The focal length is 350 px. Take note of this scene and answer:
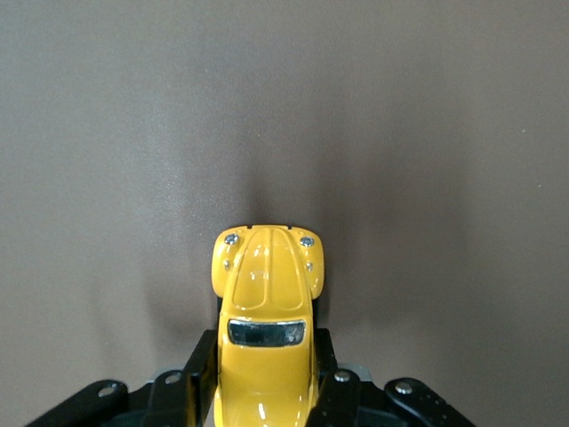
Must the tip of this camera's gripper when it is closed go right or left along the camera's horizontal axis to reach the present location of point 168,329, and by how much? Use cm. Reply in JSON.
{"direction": "left", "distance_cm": 4.5}

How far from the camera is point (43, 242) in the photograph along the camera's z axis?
0.15 metres

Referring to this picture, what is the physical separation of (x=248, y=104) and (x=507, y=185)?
0.418ft

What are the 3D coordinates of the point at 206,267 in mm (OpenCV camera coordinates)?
(-37, 23, 159)

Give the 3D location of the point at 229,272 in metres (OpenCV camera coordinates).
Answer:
(-0.022, 0.022, 0.135)

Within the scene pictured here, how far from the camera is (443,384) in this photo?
172 millimetres

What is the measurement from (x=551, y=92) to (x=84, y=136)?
0.21 metres

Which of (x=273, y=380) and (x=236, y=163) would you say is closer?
(x=273, y=380)

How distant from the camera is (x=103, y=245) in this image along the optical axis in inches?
6.11

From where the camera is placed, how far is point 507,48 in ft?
0.51

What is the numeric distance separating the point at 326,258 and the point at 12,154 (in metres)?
0.15

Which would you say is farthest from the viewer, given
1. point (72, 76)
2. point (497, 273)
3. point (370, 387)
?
point (497, 273)

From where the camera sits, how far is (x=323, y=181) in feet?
0.52

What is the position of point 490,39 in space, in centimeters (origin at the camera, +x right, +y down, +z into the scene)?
(9.2, -8.1, 15.5)

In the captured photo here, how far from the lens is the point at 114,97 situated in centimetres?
14.9

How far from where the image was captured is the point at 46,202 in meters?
0.15

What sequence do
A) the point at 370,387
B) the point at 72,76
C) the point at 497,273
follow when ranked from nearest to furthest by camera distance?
1. the point at 370,387
2. the point at 72,76
3. the point at 497,273

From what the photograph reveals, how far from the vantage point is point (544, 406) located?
17.7cm

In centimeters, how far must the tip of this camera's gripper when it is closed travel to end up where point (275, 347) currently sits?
4.1

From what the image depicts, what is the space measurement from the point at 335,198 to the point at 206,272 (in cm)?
6.9

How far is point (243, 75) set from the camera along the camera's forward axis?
0.15 meters

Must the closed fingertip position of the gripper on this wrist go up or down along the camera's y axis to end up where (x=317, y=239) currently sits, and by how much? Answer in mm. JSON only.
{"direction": "up", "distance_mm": 53}

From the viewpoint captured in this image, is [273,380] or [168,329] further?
[168,329]

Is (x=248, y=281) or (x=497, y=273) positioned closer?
(x=248, y=281)

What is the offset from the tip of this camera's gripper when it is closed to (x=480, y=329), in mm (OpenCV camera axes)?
(107, -6, 6)

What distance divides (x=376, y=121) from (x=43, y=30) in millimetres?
148

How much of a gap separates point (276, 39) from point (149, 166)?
7.9 centimetres
